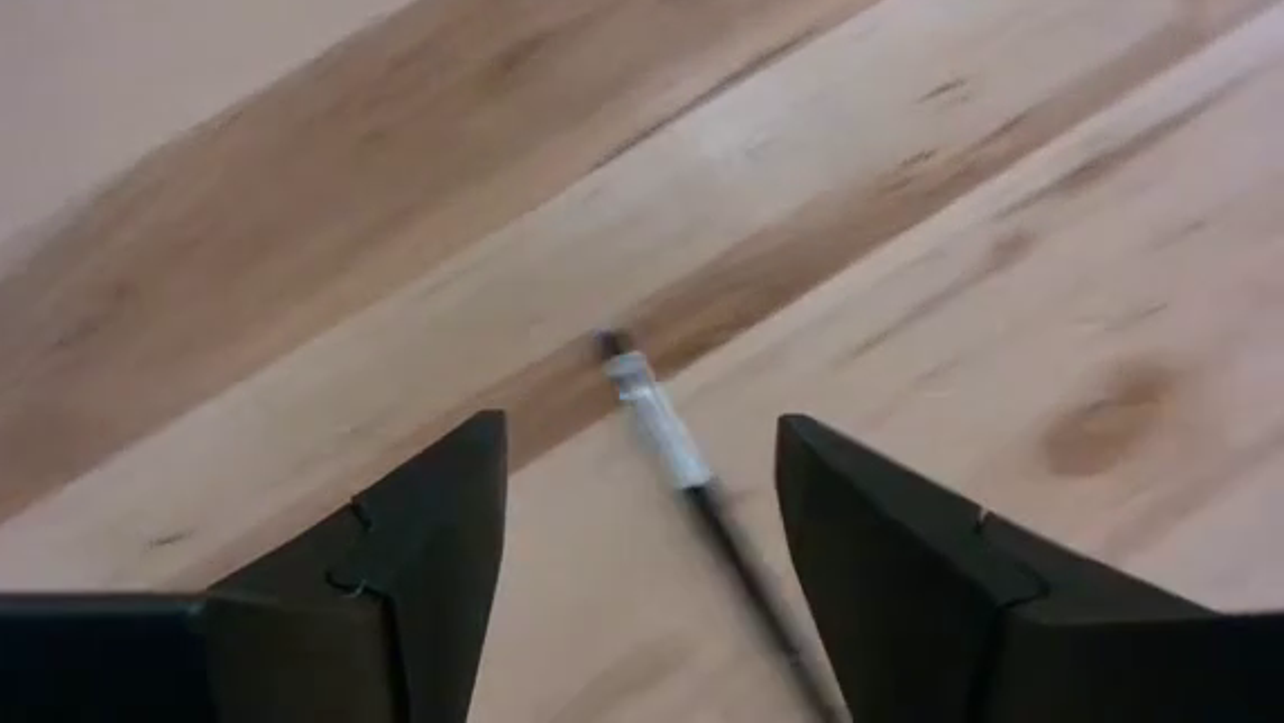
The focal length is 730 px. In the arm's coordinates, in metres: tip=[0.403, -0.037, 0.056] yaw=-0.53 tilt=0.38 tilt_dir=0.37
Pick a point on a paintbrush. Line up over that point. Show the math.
Paintbrush: at (643, 396)
Going straight down, the gripper lands at: (570, 407)
Offset right in the image ≈ 0.016 m
Offset up in the image ≈ 0.001 m
Image right, in the arm's axes = (cos(yaw), sin(yaw)) = (cos(-0.53), sin(-0.53)) = (0.863, -0.506)
Image up, in the arm's axes = (-sin(yaw), cos(yaw)) = (0.506, 0.863)
Move = offset right × image right + offset up × image up = 0.016 × (0.863, -0.506) + 0.001 × (0.506, 0.863) = (0.014, -0.007) m
New position = tip + move = (0.403, -0.037) + (0.014, -0.007) = (0.417, -0.044) m
Length of the move = √(0.014² + (-0.007)²) = 0.016 m
Lined up to begin with (within 0.02 m)? 0.016 < 0.02, so yes
